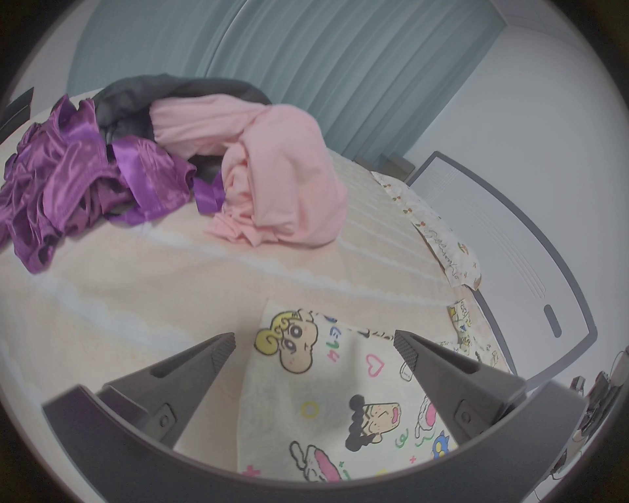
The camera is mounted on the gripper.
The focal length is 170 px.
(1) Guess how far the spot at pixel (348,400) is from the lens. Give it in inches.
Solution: approx. 3.7 inches
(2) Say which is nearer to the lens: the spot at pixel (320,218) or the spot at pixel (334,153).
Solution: the spot at pixel (320,218)
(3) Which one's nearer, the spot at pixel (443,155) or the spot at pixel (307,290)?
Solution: the spot at pixel (307,290)
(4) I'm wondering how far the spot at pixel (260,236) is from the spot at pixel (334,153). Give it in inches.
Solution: approx. 36.3 inches
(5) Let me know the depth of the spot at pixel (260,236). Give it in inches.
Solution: approx. 5.9 inches
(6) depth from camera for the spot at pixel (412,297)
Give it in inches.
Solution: approx. 9.9 inches
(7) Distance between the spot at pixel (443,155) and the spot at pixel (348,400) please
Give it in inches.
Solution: approx. 57.0 inches
